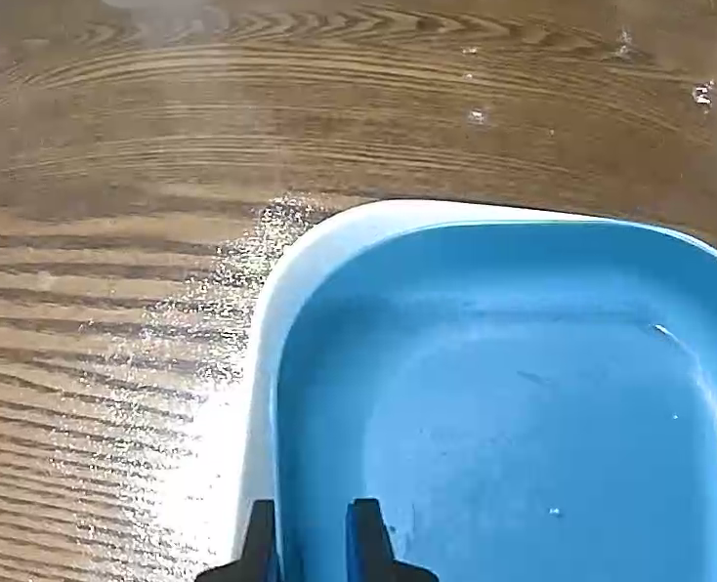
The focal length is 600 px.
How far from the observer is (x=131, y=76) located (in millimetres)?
243

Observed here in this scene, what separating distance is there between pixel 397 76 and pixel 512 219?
115 millimetres

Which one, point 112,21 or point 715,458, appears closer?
point 715,458

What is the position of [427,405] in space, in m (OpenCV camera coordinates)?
(0.016, 0.027, 0.139)

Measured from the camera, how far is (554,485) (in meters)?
0.129

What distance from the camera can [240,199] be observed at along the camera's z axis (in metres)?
0.200

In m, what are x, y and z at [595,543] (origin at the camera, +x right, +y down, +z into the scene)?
(0.055, 0.056, 0.121)

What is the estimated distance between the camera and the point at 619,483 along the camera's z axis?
128mm

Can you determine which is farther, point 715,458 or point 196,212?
point 196,212

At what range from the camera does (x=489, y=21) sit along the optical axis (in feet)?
0.861

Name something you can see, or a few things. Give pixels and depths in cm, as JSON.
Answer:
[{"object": "round wooden table", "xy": [127, 122], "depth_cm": 22.6}]

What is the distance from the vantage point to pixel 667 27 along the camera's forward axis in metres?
0.274

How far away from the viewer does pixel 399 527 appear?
0.406 feet

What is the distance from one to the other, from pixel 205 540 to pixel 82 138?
6.65 inches

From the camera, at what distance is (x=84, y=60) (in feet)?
0.833

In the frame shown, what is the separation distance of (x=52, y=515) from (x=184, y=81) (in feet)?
0.592

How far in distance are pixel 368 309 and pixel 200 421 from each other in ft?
0.187
